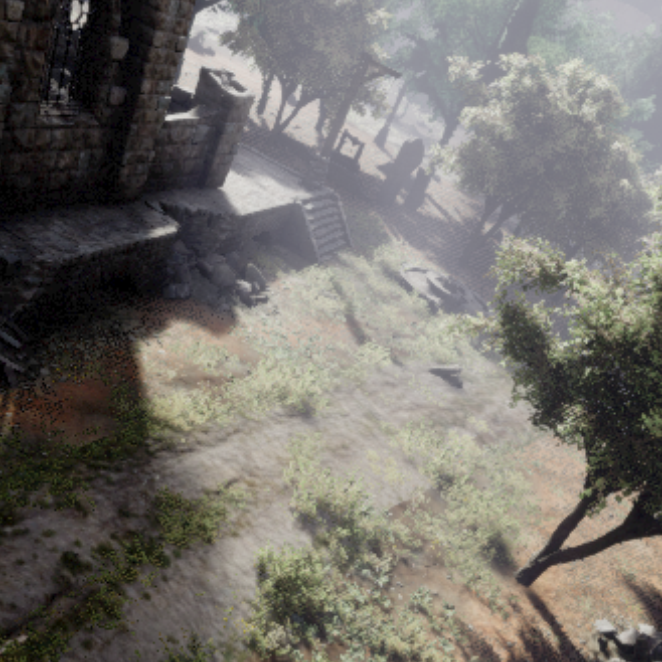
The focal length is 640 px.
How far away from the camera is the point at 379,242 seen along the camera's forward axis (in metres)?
29.9

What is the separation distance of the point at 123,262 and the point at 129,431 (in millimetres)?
5010

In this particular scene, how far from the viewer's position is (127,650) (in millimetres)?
7261

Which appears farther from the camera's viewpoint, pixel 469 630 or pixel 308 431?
pixel 308 431

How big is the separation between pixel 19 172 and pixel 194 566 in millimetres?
9013

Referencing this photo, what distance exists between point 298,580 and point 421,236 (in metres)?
27.2

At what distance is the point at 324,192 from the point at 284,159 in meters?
9.21

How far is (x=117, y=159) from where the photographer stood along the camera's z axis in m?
15.7

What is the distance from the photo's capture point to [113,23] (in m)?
13.8

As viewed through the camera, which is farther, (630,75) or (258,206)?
(630,75)

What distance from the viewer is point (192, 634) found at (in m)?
7.94

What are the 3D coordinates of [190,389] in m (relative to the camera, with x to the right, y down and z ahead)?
(-3.04, 1.25, 13.40)

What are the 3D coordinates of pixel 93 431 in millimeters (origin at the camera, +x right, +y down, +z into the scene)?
(-4186, 1755, 10683)

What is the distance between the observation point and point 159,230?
15839 millimetres

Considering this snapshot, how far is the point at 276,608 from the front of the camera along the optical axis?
9.17 m

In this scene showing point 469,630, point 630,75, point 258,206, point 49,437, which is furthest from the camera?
point 630,75

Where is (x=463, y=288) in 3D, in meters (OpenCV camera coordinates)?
(5.02, -1.49, 27.54)

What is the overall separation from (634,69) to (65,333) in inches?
1676

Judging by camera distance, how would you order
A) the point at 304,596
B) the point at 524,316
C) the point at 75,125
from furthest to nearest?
the point at 75,125, the point at 524,316, the point at 304,596

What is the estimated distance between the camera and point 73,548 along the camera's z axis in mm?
8247

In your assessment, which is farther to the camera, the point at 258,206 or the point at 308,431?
the point at 258,206

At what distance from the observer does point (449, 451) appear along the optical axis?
15188 millimetres

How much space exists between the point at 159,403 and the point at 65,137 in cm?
634
